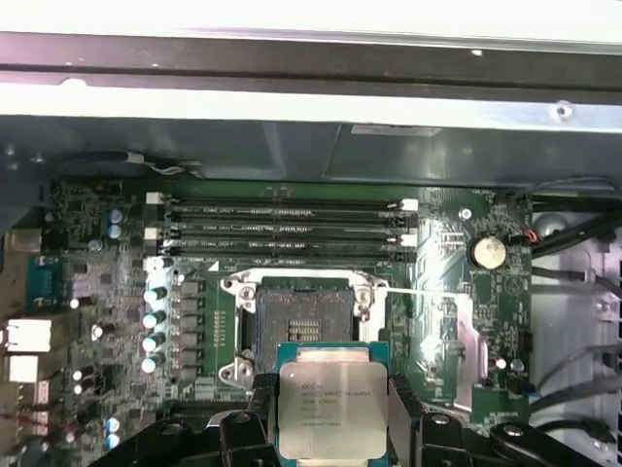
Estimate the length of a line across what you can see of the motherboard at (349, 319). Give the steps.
True span ≈ 28.2 cm
Edges: (70, 322), (529, 318)
Span in pixels = √((529 - 70)² + (322 - 318)²) = 459 px
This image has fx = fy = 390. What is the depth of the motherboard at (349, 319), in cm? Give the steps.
Depth = focal length × true span / span in pixels = 390 × 28.2 / 459 = 24.0 cm
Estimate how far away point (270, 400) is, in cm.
13.2
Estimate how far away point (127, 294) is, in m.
0.235
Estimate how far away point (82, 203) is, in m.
0.234
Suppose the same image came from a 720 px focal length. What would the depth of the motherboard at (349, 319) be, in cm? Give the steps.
Depth = focal length × true span / span in pixels = 720 × 28.2 / 459 = 44.2 cm
